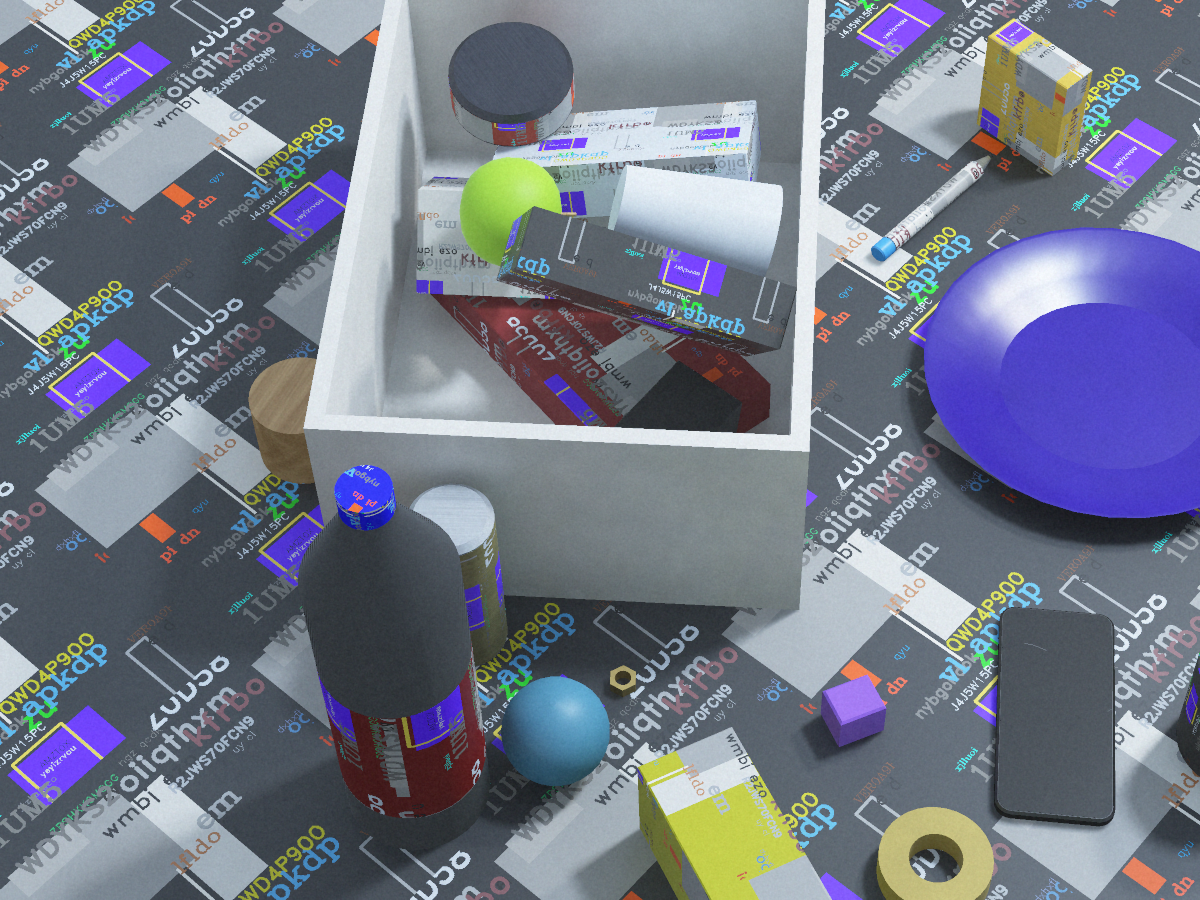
Let me know the depth of the can at 511,84.
=> It's 1.64 m away.
i need the depth for the phone at 1055,717
=> Estimated at 1.50 m.
Camera-to-spot at 898,379 range?
=> About 1.67 m.
Give me the direct distance from the marker at 929,209 to the can at 511,84.
=> The distance is about 0.32 m.
How far does the nut at 623,674 lie from the point of view of this shot?
=> Looks like 1.53 m.
Say which is nearer to the lens: the spot at 346,532 or the spot at 752,269.
=> Looks like the spot at 346,532.
Camera-to-marker at 929,209 range?
=> 1.75 m, roughly.
what depth is the spot at 386,455 at
=> The depth is 1.46 m.
